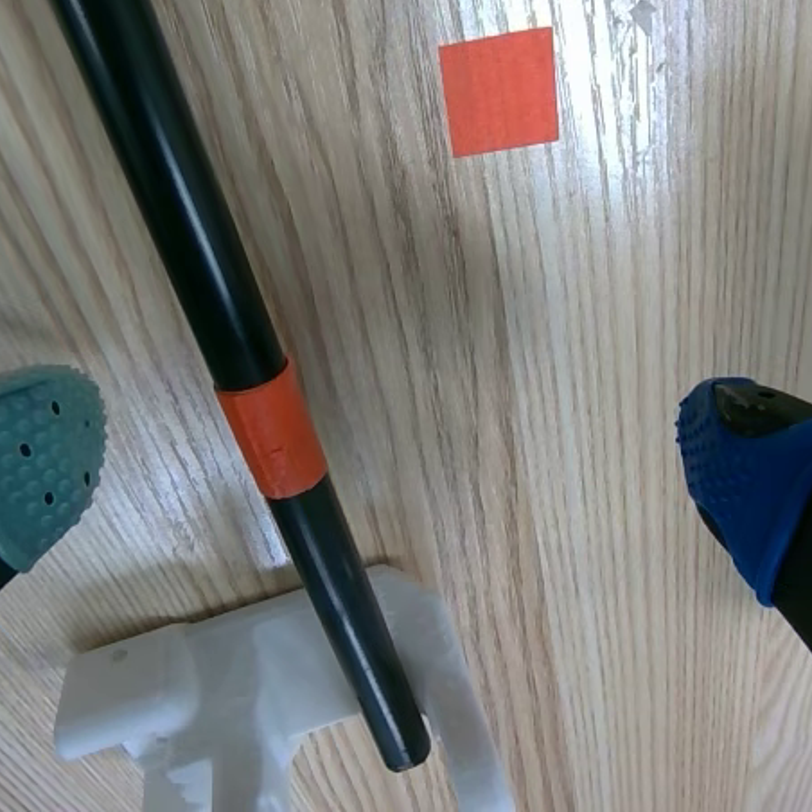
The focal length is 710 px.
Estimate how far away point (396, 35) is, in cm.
11.4
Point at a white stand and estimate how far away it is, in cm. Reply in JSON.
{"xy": [227, 705], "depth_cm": 14.8}
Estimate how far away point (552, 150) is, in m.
0.13
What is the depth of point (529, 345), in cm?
15.3
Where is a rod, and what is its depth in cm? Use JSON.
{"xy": [212, 293], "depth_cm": 10.3}
